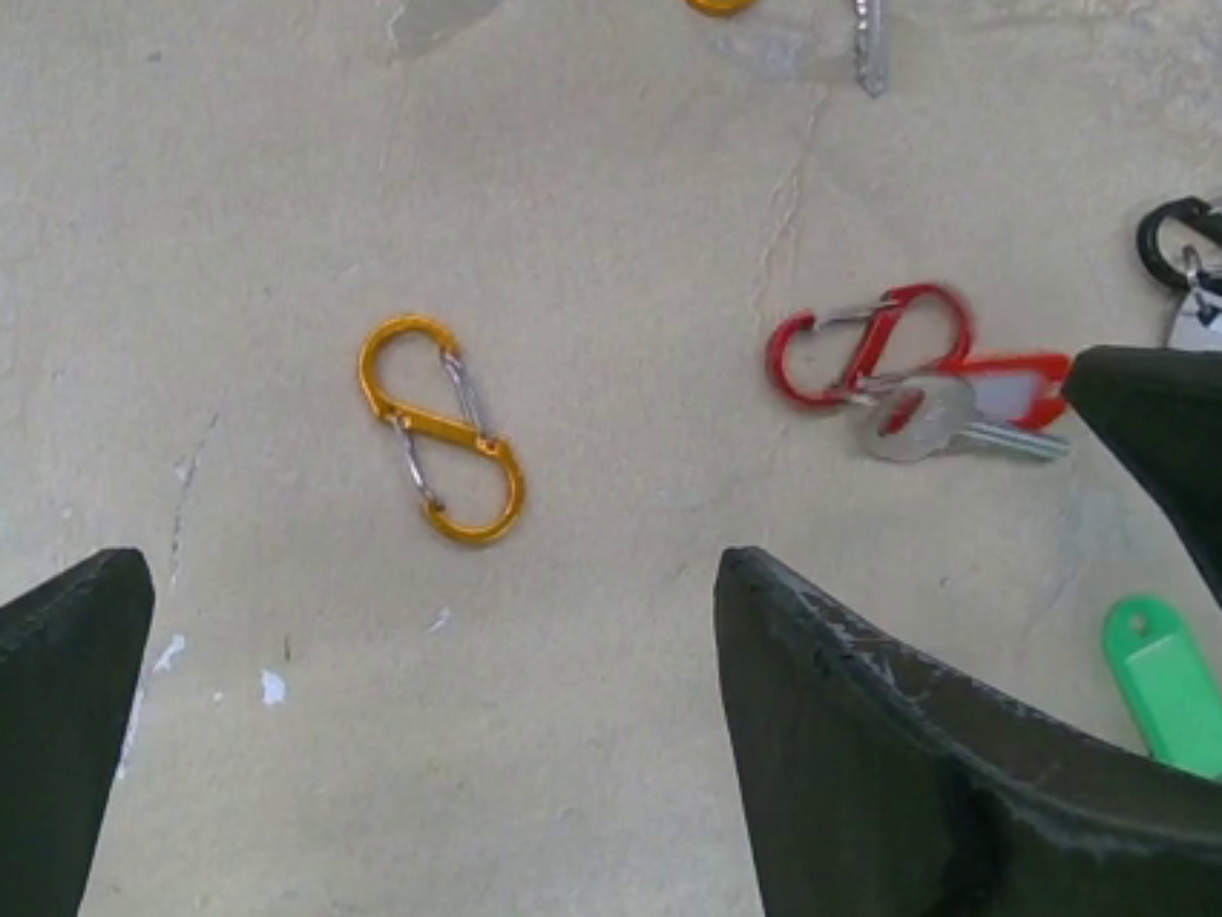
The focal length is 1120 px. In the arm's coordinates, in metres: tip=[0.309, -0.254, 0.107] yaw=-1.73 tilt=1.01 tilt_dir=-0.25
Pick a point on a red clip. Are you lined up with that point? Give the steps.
Red clip: pixel (884, 317)
Spot straight below the gripper: (385, 577)
Gap right in the picture ~ 0.115 m
Gap up in the picture ~ 0.060 m
Picture right, in the arm's axes = (cos(yaw), sin(yaw)) = (cos(-1.73), sin(-1.73)) = (-0.159, -0.987)
Picture up, in the arm's axes = (-sin(yaw), cos(yaw)) = (0.987, -0.159)
Move = gap right * picture right + gap up * picture up = 0.115 * (-0.159, -0.987) + 0.060 * (0.987, -0.159) = (0.041, -0.123) m
Target = tip + move = (0.309, -0.254) + (0.041, -0.123) = (0.350, -0.377) m
Distance to move = sqrt(0.041**2 + (-0.123)**2) = 0.130 m
Lined up (within 0.02 m)? 0.130 >= 0.02, so no
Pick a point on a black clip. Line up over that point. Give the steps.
Black clip: pixel (1203, 217)
Spot straight below the gripper: (385, 577)
Gap right in the picture ~ 0.200 m
Gap up in the picture ~ 0.089 m
Picture right, in the arm's axes = (cos(yaw), sin(yaw)) = (cos(-1.73), sin(-1.73)) = (-0.159, -0.987)
Picture up, in the arm's axes = (-sin(yaw), cos(yaw)) = (0.987, -0.159)
Move = gap right * picture right + gap up * picture up = 0.200 * (-0.159, -0.987) + 0.089 * (0.987, -0.159) = (0.056, -0.212) m
Target = tip + move = (0.309, -0.254) + (0.056, -0.212) = (0.365, -0.466) m
Distance to move = sqrt(0.056**2 + (-0.212)**2) = 0.219 m
Lined up before the move (within 0.02 m)? 0.219 >= 0.02, so no
